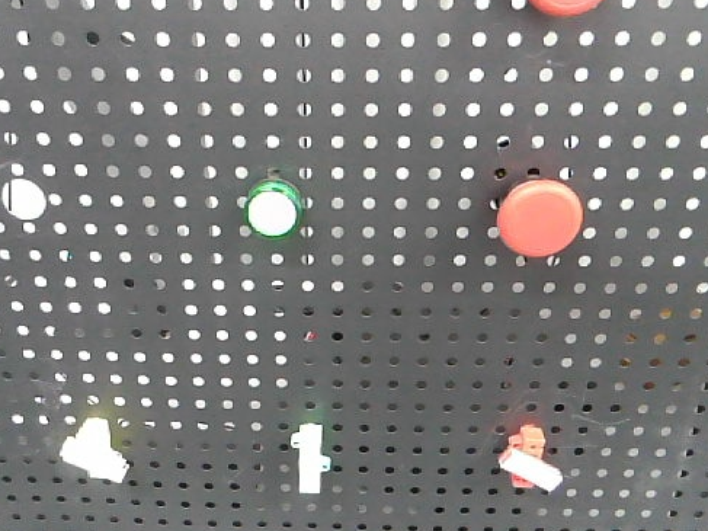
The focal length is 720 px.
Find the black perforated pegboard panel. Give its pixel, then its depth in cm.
(226, 268), 37.5 cm
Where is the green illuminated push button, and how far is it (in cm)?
(272, 208), 34.6 cm
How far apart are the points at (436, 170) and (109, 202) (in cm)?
16.4
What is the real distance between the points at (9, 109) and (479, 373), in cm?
27.7
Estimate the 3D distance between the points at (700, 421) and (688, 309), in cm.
7.8
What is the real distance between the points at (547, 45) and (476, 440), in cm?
22.4
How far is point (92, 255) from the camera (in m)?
0.374
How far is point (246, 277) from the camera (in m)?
0.377
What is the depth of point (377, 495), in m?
0.442
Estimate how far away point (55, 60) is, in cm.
33.1
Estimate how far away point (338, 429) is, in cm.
41.9
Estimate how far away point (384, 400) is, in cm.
40.9
